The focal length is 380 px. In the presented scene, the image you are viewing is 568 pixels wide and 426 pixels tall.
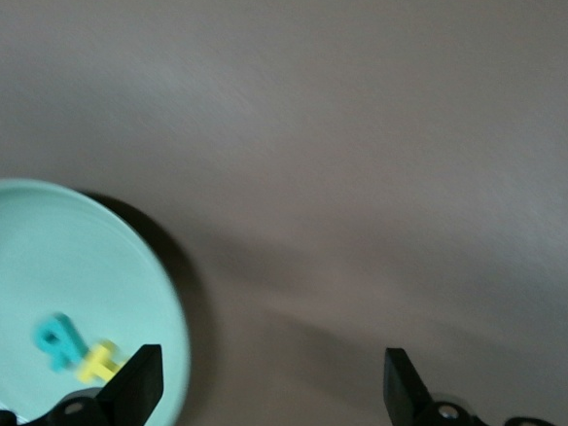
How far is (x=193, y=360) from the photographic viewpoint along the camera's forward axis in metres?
0.254

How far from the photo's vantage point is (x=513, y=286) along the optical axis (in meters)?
0.224

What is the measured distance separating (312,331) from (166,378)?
100 mm

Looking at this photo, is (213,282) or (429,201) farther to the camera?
(213,282)

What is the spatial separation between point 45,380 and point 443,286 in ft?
0.918

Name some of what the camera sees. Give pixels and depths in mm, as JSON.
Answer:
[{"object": "mint plate", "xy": [43, 259], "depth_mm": 257}, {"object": "yellow letter", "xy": [97, 361], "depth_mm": 249}, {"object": "teal letter", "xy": [57, 338], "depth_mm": 259}]

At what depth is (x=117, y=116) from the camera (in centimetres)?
24.5

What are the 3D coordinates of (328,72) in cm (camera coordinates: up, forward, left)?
(8.4, 22.6, -2.7)

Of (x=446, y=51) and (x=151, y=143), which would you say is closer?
(x=446, y=51)

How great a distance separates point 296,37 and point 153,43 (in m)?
0.089

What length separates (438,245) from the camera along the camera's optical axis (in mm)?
227

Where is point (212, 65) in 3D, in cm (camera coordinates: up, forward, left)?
(9.0, 23.4, 4.4)

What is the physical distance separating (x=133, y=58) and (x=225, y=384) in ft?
0.721

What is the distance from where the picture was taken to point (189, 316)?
0.825 feet

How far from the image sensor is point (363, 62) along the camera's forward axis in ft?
0.731

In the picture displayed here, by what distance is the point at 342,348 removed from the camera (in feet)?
0.790

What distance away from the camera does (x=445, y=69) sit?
217mm
